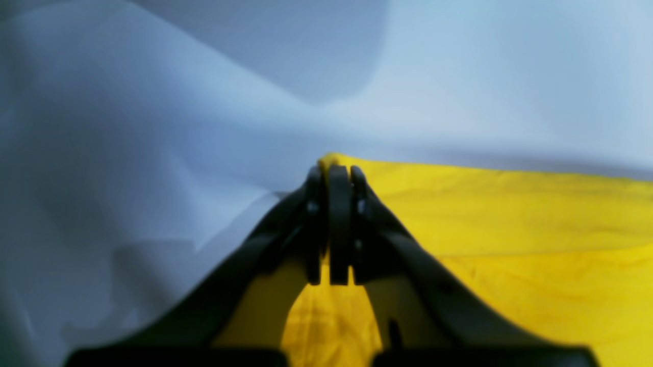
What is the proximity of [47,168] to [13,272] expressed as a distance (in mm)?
74

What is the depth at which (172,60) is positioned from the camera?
20.0cm

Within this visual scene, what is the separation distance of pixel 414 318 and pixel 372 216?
0.107ft

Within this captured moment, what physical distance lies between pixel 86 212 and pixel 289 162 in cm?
14.3

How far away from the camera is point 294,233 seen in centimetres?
8.3

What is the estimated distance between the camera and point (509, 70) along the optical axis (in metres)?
0.223

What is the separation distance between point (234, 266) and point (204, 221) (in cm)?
14.5

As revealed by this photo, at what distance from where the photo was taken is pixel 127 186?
0.630ft

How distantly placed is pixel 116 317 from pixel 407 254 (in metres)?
0.216

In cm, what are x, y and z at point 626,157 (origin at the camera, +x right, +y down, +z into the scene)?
(23.7, -2.3, 21.8)

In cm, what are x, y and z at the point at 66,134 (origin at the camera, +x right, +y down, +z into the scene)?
(-18.6, -3.6, 19.1)

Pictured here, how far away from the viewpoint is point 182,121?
0.653ft

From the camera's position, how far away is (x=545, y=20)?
232 mm

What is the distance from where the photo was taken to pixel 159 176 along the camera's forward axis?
195 millimetres

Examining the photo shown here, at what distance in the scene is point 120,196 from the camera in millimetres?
191

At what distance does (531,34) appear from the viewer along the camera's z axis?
22.9 cm

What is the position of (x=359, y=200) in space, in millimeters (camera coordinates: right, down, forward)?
(10, 5, 97)

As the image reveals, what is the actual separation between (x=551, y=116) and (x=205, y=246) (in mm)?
285
